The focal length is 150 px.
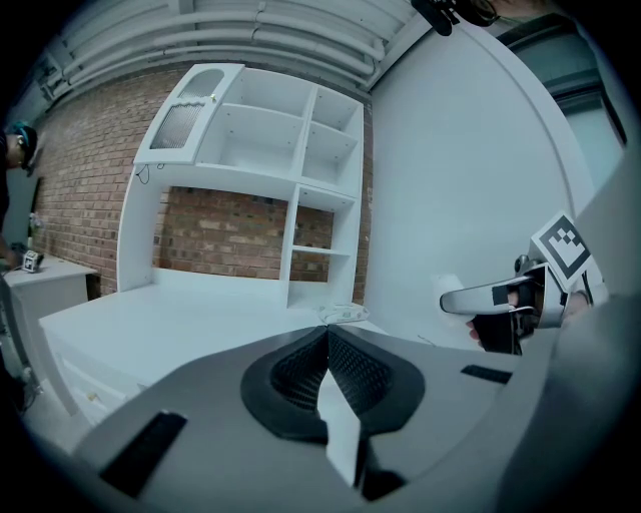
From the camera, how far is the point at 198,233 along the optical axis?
65.2 centimetres

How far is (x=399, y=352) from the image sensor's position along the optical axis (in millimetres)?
65

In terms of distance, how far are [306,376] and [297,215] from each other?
82.9cm

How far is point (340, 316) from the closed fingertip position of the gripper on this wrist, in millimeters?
397

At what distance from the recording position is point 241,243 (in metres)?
0.74

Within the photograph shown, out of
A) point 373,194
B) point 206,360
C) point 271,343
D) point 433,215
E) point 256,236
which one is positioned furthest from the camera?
point 373,194

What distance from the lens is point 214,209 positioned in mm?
676

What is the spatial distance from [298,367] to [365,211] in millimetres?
1061

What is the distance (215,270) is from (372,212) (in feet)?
3.43

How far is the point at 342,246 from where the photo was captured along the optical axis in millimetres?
726

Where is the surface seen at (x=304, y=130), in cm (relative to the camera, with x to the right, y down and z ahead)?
(-7.1, -53.4, 53.8)

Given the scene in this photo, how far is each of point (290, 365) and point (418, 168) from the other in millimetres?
974

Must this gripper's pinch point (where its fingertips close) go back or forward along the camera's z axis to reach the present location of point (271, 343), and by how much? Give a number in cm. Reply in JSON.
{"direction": "back", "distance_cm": 3.0}

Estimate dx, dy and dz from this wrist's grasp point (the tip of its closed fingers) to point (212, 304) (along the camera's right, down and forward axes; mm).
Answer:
(-413, 128, 368)

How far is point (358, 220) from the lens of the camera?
0.65 metres

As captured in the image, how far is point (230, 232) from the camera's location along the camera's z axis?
715 millimetres

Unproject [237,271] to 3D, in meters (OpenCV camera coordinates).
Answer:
(-0.441, 0.083, 0.736)

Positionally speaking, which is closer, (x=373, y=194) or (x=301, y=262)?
(x=301, y=262)

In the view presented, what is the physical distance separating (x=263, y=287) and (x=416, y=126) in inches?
49.33

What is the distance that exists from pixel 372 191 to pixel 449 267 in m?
0.75

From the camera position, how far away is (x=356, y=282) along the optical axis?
1.01 m

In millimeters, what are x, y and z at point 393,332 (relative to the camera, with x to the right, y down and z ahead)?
(405, 436, 758)

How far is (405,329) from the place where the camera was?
2.263 feet

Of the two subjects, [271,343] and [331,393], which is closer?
[271,343]

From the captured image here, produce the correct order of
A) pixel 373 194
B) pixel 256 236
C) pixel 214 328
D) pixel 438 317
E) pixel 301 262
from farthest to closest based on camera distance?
pixel 373 194 → pixel 301 262 → pixel 256 236 → pixel 438 317 → pixel 214 328

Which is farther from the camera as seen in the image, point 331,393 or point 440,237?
point 440,237

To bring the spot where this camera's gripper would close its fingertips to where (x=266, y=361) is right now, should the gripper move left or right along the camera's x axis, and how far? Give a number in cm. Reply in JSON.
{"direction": "left", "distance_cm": 3.4}
